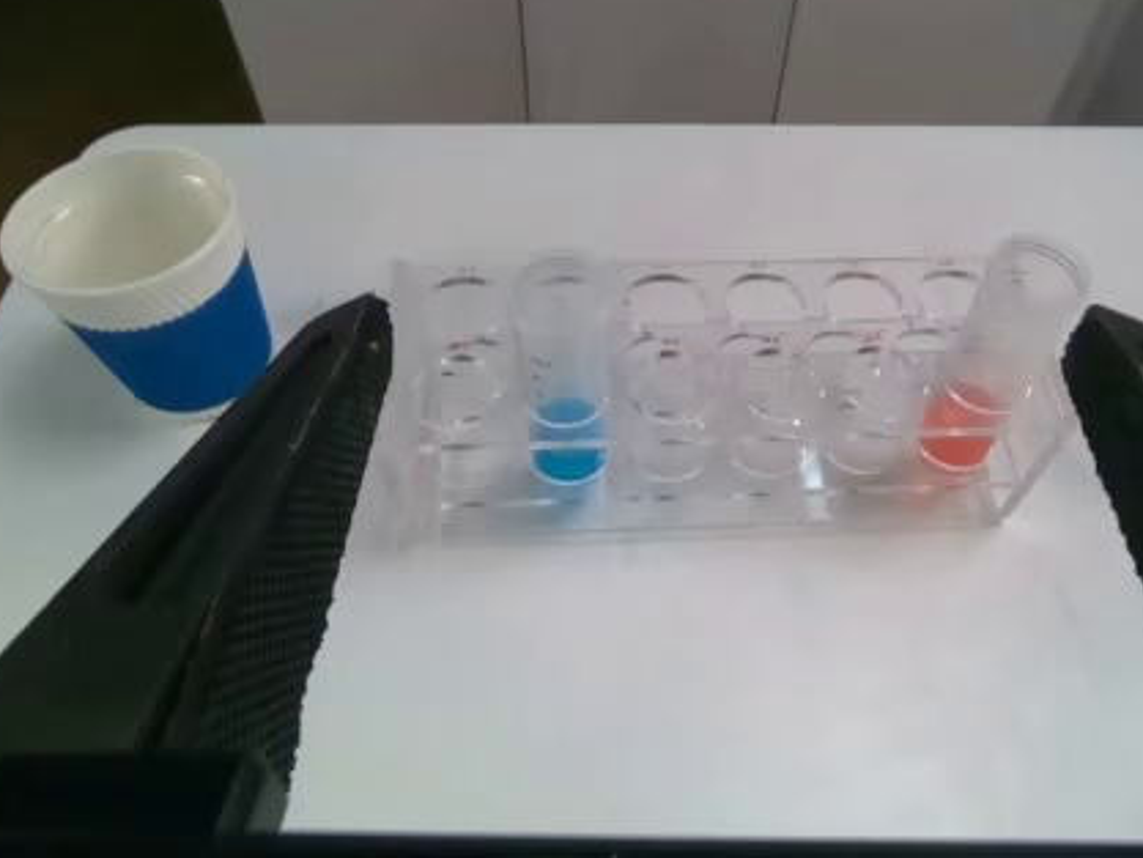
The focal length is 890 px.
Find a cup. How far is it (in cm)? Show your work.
Location: (121, 239)
Endpoints: (85, 343), (234, 190)
Size in pixels = √((234 - 85)² + (343 - 190)²) = 214 px
Real size ≈ 7.5 cm
Depth = focal length × real size / size in pixels = 890 × 7.5 / 214 = 31.2 cm
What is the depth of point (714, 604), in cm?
32.8
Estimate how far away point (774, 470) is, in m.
0.356
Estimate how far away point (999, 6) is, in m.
1.102
